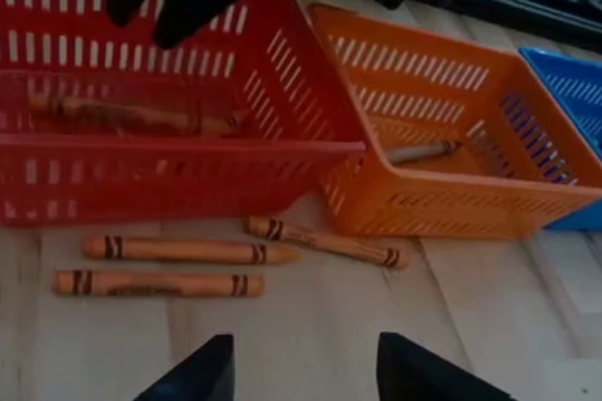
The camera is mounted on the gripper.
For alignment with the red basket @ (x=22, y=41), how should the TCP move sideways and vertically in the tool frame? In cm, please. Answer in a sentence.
Adjust 11.7 cm left and 7.2 cm up.
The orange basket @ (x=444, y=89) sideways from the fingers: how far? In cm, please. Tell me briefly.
Probably 10.3 cm right.
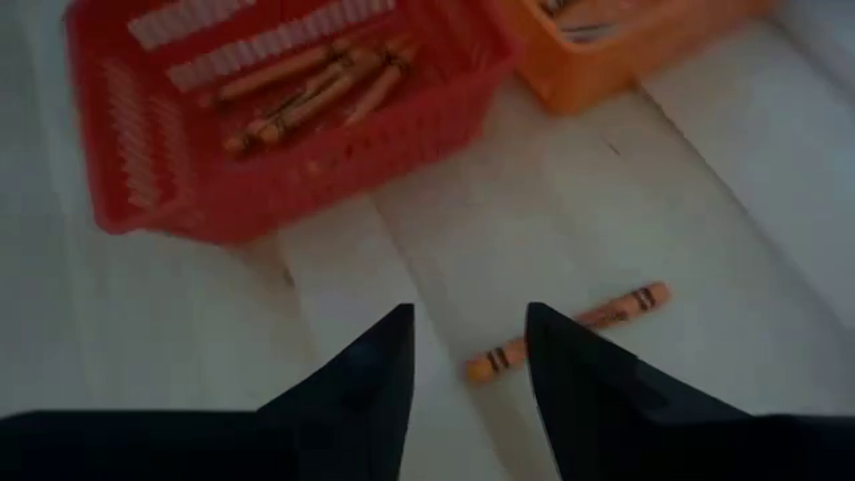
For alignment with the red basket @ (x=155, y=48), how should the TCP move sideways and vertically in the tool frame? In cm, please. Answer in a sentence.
Adjust 13.5 cm left and 6.9 cm up.
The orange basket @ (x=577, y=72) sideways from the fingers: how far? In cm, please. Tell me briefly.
Probably 4.2 cm right.
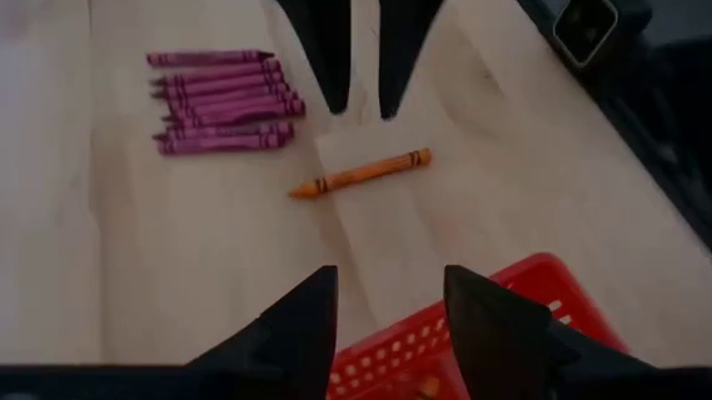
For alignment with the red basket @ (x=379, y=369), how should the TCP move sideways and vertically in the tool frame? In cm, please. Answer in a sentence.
Adjust 0.2 cm left and 7.7 cm down.
